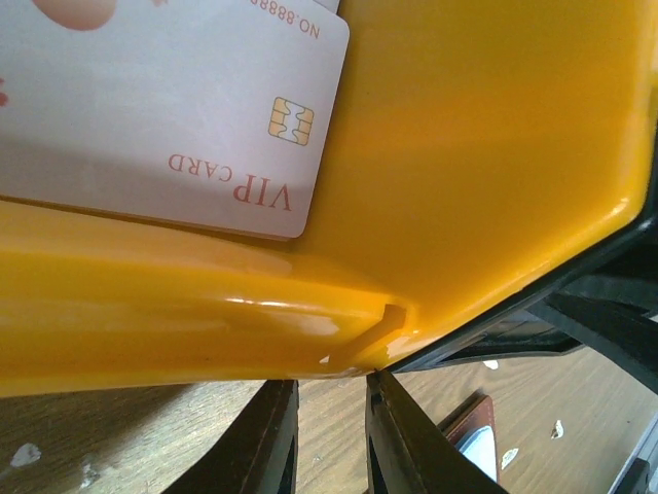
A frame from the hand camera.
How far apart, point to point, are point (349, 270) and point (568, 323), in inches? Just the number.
2.2
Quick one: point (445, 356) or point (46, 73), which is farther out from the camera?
point (445, 356)
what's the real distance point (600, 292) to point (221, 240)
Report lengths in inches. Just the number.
3.2
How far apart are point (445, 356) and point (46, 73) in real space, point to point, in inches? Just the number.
3.8
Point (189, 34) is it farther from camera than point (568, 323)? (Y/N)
N
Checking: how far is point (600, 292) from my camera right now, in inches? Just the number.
3.2
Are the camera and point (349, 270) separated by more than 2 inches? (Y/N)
Y
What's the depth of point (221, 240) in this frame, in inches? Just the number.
3.4
